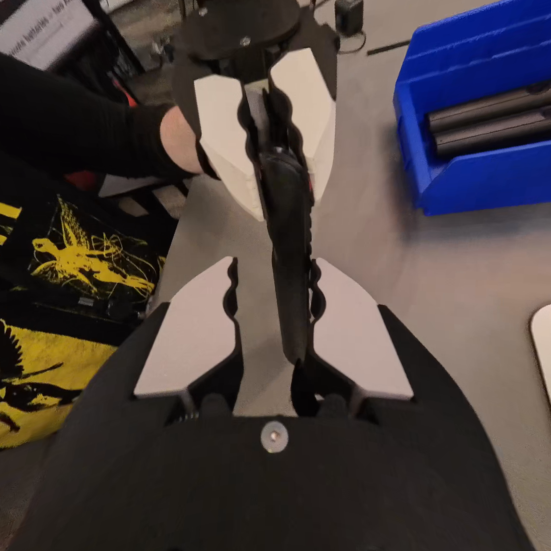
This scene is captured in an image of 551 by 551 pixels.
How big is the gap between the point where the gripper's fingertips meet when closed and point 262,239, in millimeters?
216

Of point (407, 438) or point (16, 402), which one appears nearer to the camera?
point (407, 438)

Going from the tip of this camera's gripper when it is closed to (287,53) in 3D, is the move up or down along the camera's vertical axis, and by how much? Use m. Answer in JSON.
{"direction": "up", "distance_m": 0.116}

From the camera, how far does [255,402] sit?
267 millimetres

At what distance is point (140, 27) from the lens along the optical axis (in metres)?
3.16

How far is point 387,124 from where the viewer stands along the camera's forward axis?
0.37 metres

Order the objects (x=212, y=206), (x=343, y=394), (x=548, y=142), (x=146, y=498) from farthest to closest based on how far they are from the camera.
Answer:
(x=212, y=206) > (x=548, y=142) > (x=343, y=394) > (x=146, y=498)

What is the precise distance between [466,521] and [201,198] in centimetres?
46.6

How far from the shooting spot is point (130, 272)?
0.35m

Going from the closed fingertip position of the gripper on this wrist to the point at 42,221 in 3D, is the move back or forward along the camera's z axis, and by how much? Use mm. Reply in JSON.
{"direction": "forward", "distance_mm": 132}

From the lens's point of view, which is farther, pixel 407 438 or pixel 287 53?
pixel 287 53

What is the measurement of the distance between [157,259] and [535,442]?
499 millimetres

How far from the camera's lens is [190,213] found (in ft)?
1.39

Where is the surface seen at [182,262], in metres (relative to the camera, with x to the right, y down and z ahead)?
(-0.153, -0.021, 0.383)

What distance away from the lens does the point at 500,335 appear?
0.23 m

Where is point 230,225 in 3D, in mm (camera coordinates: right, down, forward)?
(-75, -84, 384)

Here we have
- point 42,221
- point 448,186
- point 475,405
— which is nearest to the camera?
point 475,405

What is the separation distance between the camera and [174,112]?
0.33m

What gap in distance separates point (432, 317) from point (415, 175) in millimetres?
159

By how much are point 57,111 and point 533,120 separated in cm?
58.3

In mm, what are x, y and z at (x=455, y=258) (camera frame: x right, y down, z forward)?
(204, -20, 263)

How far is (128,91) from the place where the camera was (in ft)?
5.81

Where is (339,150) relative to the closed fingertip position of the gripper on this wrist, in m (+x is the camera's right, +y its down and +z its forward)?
(0.103, -0.195, 0.232)

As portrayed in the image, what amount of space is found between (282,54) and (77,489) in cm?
20.4

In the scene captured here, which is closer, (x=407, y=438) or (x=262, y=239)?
(x=407, y=438)

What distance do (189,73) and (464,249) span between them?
30.9 cm

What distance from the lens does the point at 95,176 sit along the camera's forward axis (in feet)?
2.05
